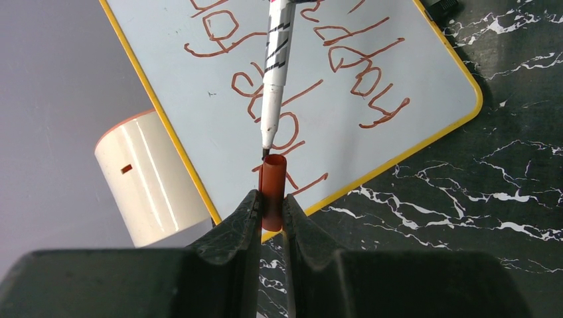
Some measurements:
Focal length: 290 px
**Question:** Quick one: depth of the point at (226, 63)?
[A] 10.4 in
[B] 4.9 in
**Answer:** A

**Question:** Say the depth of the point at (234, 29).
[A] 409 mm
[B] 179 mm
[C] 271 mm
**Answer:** C

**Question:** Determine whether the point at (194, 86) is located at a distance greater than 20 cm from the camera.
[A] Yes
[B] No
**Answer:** A

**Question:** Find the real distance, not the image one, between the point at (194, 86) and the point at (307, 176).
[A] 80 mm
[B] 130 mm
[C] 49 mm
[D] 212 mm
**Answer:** B

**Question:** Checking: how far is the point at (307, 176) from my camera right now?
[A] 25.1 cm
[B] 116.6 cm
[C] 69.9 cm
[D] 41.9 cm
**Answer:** A

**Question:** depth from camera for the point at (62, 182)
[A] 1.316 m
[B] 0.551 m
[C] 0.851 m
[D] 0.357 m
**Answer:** B

